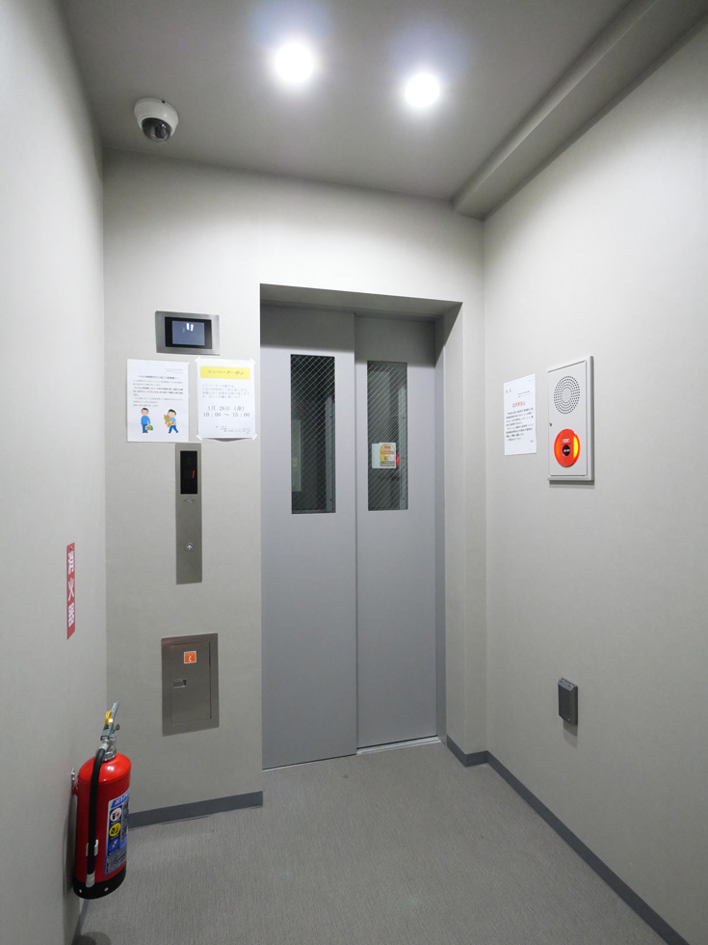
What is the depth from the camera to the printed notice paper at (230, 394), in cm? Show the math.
Edges: (226, 359), (226, 440)
Real size across the line of sight ≈ 30.5 cm
Size in pixels = 440 − 359 = 81 px
Focal length ≈ 490 px
Depth = focal length × real size ÷ size in pixels = 490 × 30.5 ÷ 81 = 184.5 cm
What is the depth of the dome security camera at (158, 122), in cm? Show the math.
Edges: (156, 98), (156, 143)
Real size across the line of sight ≈ 14.4 cm
Size in pixels = 143 − 98 = 45 px
Depth = focal length × real size ÷ size in pixels = 490 × 14.4 ÷ 45 = 156.8 cm
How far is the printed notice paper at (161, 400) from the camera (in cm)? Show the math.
Edges: (157, 360), (157, 442)
Real size across the line of sight ≈ 30.0 cm
Size in pixels = 442 − 360 = 82 px
Depth = focal length × real size ÷ size in pixels = 490 × 30.0 ÷ 82 = 179.3 cm
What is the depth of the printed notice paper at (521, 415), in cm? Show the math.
Edges: (519, 378), (520, 455)
Real size across the line of sight ≈ 30.3 cm
Size in pixels = √((520 − 519)² + (455 − 378)²) = 77 px
Depth = focal length × real size ÷ size in pixels = 490 × 30.3 ÷ 77 = 192.8 cm
